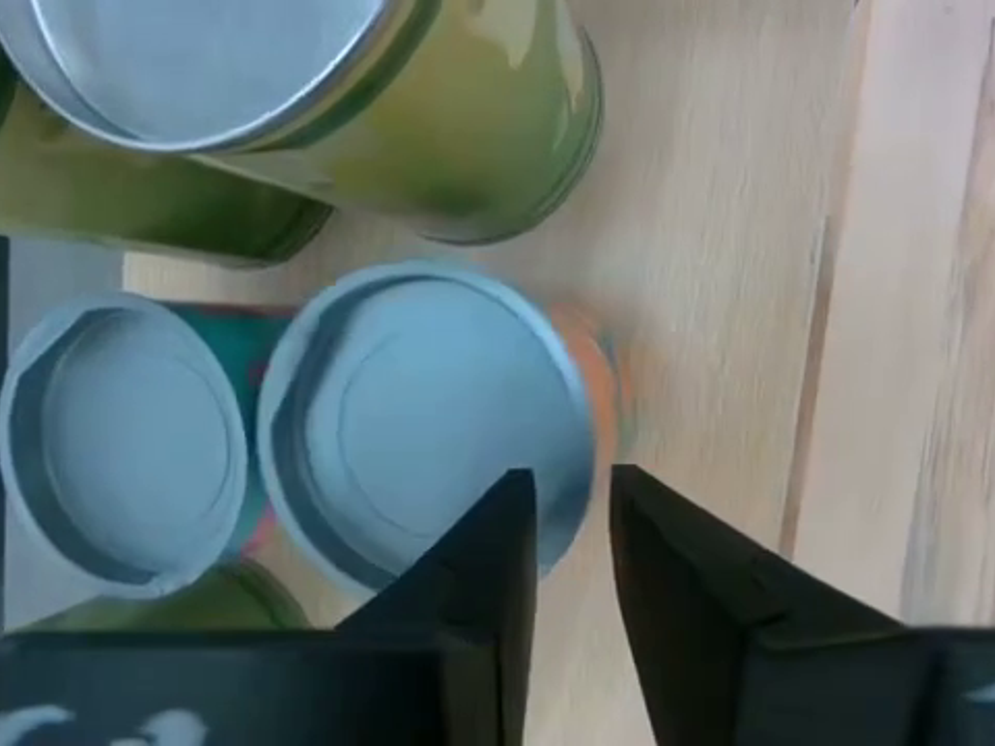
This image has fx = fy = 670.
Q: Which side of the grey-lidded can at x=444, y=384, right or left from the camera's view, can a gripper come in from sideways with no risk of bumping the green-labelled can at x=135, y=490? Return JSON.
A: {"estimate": "right"}
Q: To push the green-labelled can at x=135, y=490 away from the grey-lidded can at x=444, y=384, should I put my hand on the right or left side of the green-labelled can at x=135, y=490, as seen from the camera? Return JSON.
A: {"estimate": "right"}
